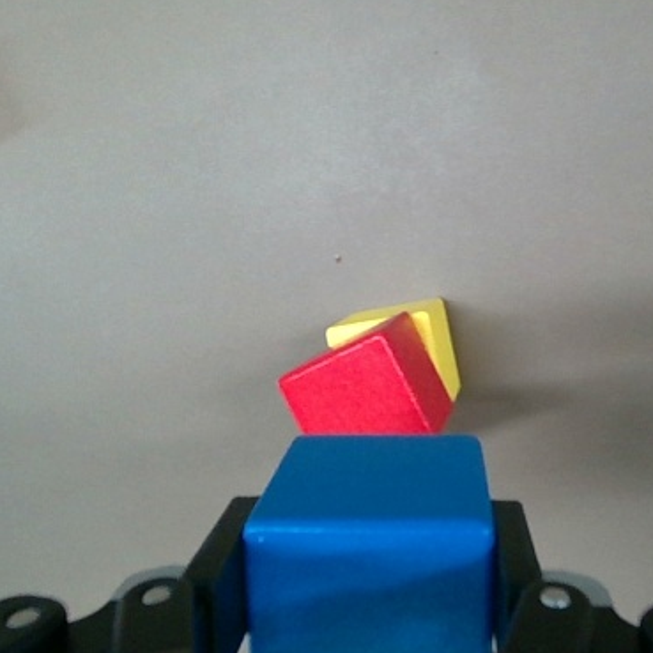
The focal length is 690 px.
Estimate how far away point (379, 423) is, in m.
0.258
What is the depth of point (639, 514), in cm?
34.8
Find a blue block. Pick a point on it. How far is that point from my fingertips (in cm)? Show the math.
Where the fingertips would meet: at (380, 538), depth ~ 16.4 cm
Blue block: at (368, 561), depth ~ 12.8 cm
Ahead = object depth - fingertip depth = 12.8 - 16.4 = -3.6 cm
Right of the fingertips ~ 0.0 cm
Down from the fingertips ~ -0.9 cm
Total distance = sqrt(ahead**2 + right**2 + down**2) = sqrt((-3.6)**2 + 0.0**2 + (-0.9)**2) = 3.7 cm
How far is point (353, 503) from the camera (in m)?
0.137
